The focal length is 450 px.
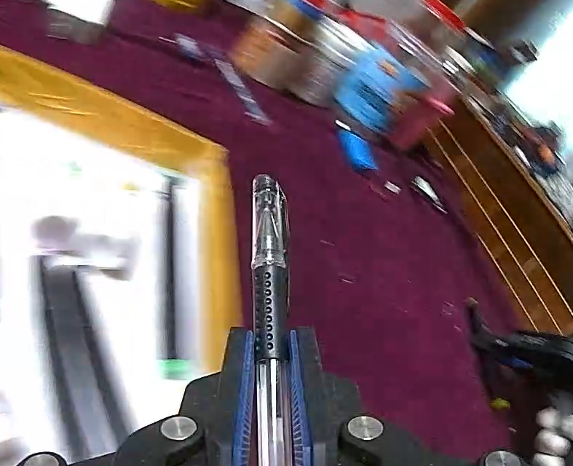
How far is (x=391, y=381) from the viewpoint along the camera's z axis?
325 mm

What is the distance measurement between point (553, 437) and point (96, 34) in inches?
22.28

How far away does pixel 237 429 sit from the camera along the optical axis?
8.4 cm

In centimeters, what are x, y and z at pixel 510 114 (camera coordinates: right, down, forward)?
(78.1, -40.6, 138.5)

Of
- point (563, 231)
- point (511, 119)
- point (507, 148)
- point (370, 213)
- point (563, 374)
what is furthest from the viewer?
point (511, 119)

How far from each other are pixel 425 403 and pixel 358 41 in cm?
49.7

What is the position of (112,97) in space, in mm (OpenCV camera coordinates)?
(-113, -88, 268)

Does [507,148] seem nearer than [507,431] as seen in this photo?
No

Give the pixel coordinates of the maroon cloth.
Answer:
(365, 257)

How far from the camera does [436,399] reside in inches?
13.61

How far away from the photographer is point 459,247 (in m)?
0.61

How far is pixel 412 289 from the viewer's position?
17.50 inches

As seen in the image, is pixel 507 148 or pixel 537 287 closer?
pixel 537 287

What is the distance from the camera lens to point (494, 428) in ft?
1.21

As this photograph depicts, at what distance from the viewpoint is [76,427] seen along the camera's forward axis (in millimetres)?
163

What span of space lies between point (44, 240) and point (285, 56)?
0.40m

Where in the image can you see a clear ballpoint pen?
(272, 257)

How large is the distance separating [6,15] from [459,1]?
5.734ft

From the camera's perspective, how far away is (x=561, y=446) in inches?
11.49
